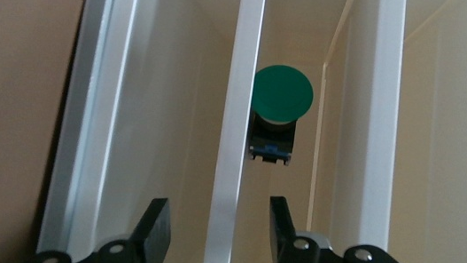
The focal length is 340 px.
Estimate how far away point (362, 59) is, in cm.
17.0
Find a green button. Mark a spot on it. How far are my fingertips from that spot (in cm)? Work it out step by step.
Where the fingertips would meet: pixel (220, 215), depth ~ 16.4 cm
Green button: pixel (284, 95), depth ~ 20.3 cm
Forward = object depth - fingertip depth = 20.3 - 16.4 = 3.9 cm
Right of the fingertips ~ 3.5 cm
Down from the fingertips ~ -5.6 cm
Straight-line distance = sqrt(forward**2 + right**2 + down**2) = sqrt(3.9**2 + 3.5**2 + (-5.6)**2) = 7.7 cm
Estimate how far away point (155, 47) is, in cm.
21.2
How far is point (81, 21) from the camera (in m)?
0.175
